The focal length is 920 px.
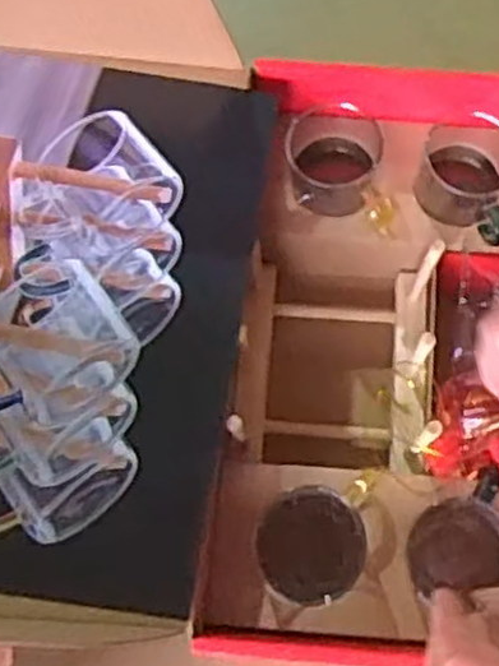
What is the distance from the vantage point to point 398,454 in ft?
1.910

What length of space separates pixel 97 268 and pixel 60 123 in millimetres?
94

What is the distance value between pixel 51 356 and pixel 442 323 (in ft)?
0.743

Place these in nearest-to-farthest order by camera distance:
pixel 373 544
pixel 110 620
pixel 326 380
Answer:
pixel 110 620 → pixel 373 544 → pixel 326 380

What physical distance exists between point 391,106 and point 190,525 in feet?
1.041

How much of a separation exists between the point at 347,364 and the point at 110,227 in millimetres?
187

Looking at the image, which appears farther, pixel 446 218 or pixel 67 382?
pixel 446 218

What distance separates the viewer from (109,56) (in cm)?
55.3

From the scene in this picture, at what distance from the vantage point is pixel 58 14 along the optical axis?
1.714 feet

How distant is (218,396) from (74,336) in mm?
181

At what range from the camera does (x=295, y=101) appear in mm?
581

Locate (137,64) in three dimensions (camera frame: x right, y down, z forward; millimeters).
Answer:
(-69, -166, 557)

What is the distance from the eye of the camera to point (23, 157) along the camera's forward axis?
0.539m

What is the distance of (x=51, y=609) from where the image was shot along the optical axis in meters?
0.476

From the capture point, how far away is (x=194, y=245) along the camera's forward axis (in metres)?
0.655

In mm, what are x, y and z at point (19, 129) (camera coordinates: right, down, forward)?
(-135, -120, 541)

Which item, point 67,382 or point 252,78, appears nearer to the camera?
point 67,382

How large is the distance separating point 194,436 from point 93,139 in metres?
0.230

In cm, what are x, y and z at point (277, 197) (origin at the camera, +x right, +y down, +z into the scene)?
(1.8, -8.8, 58.8)

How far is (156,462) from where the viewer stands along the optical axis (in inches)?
26.00

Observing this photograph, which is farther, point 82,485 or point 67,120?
point 67,120

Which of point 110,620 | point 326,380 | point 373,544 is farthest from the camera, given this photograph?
point 326,380

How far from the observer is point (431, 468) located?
1.748 ft
